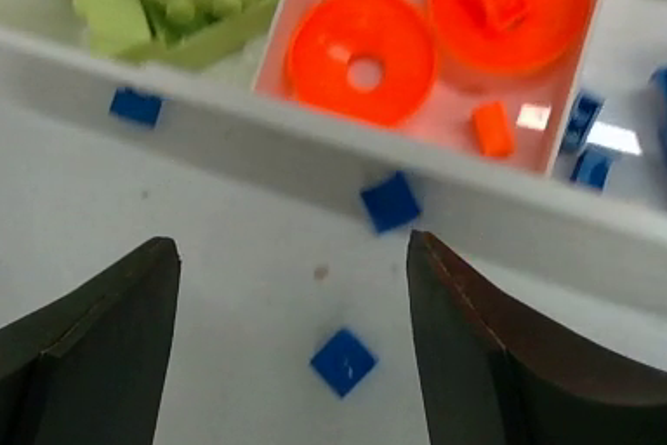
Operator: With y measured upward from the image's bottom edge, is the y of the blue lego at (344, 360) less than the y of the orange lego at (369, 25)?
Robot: Yes
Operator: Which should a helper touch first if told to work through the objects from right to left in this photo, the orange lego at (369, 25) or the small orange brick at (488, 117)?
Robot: The small orange brick
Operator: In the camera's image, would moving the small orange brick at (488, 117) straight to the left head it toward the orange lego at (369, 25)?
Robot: Yes
